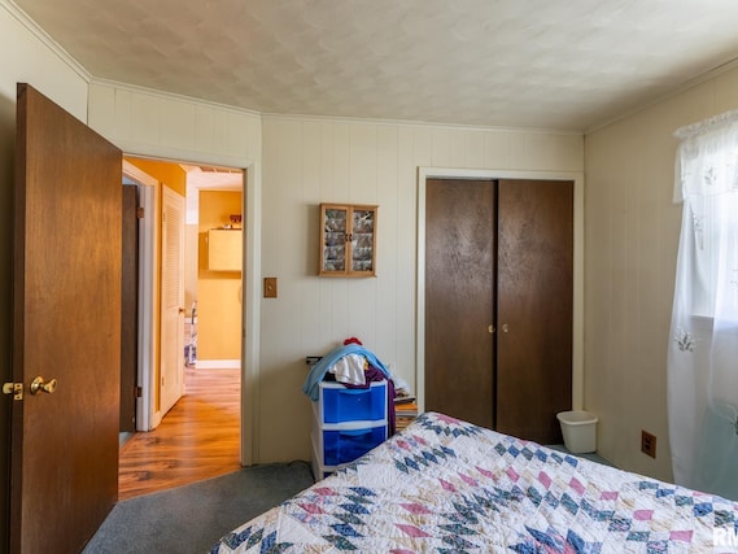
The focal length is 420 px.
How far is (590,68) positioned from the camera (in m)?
2.09

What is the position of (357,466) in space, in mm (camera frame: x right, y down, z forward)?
(-41, 668, 1488)

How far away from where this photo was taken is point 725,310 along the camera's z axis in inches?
77.2

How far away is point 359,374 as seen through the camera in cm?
234

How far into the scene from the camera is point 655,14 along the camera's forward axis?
64.1 inches

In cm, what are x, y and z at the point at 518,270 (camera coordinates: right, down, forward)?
(108, -5, 303)

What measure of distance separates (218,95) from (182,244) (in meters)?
2.05

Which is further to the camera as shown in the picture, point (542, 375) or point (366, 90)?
point (542, 375)

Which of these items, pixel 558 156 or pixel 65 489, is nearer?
pixel 65 489

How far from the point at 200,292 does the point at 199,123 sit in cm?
334

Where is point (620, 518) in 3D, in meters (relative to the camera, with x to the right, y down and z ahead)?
(0.73, 0.70, 1.21)

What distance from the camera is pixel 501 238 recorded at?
3.01 m

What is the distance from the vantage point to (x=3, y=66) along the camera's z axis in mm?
1648

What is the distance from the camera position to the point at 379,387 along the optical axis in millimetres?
2376

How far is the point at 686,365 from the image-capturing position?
216 cm

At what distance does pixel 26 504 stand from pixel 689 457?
2929 millimetres

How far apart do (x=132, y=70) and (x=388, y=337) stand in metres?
2.12

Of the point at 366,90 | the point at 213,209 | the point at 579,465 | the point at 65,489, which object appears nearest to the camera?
the point at 579,465

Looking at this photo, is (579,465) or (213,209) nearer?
(579,465)

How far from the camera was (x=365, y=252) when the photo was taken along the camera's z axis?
111 inches

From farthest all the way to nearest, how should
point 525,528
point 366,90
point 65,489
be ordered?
1. point 366,90
2. point 65,489
3. point 525,528

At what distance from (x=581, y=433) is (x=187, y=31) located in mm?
3296

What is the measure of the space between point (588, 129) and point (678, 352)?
1.65 metres
